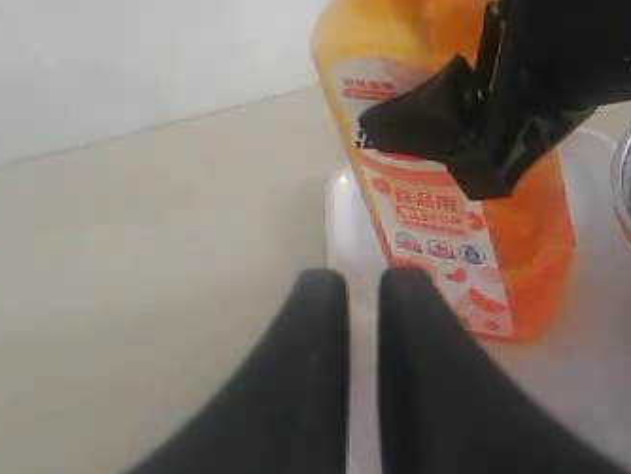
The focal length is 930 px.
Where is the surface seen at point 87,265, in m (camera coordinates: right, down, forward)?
(-0.146, 0.017, 0.613)

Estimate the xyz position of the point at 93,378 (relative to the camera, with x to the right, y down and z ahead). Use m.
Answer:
(-0.124, 0.078, 0.545)

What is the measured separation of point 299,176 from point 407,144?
9.62 inches

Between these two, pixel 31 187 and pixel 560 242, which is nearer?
pixel 560 242

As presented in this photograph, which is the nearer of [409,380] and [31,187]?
[409,380]

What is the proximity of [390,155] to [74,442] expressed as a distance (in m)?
0.229

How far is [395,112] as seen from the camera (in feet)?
1.310

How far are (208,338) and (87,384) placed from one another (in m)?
0.070

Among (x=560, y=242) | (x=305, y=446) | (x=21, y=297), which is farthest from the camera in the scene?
(x=21, y=297)

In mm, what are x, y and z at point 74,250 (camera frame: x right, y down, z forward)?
(-157, 8, 626)

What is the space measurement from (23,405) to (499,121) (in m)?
0.326

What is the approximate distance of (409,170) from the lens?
0.445m

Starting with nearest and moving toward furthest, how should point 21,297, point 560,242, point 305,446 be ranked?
point 305,446 → point 560,242 → point 21,297

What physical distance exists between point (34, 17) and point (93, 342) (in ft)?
0.752

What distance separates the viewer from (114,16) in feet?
2.115

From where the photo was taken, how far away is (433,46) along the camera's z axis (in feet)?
1.277

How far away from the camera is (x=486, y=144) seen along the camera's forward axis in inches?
14.29

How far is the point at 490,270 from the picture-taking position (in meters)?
0.472

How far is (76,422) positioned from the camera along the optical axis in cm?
52.6

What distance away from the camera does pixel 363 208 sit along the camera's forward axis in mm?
607

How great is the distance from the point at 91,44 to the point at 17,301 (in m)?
0.185

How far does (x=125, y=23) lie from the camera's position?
2.133 ft

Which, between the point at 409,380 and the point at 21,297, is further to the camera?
the point at 21,297
